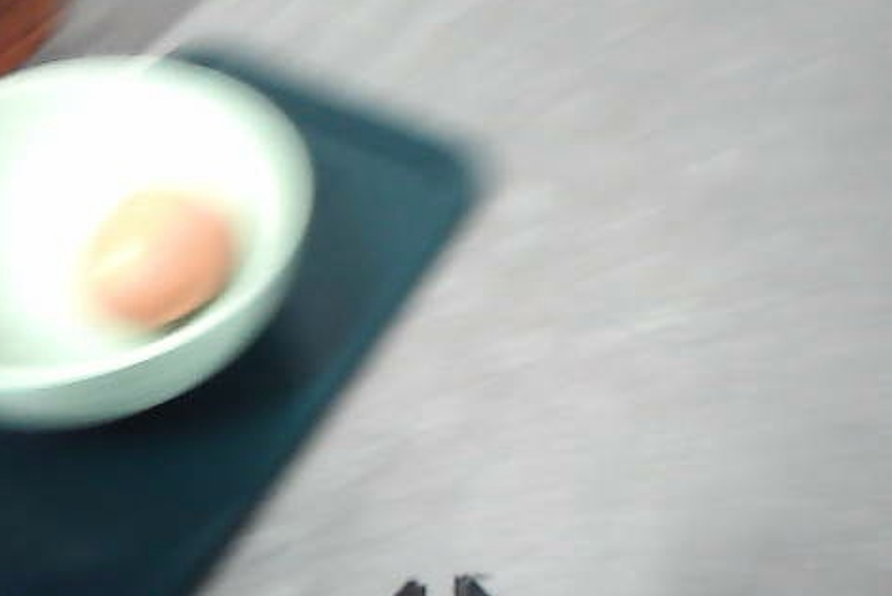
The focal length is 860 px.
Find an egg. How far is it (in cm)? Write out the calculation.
Location: (162, 252)
Edge pixels: (84, 259), (234, 259)
Apparent size = 234 − 84 = 150 px
True size ≈ 4.9 cm
Distance from the camera = focal length × true size / apparent size = 860 × 4.9 / 150 = 28.1 cm
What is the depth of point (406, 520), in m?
0.279
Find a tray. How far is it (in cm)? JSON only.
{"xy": [38, 556], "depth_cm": 26.0}
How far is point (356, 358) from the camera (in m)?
0.306
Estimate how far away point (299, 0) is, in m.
0.432
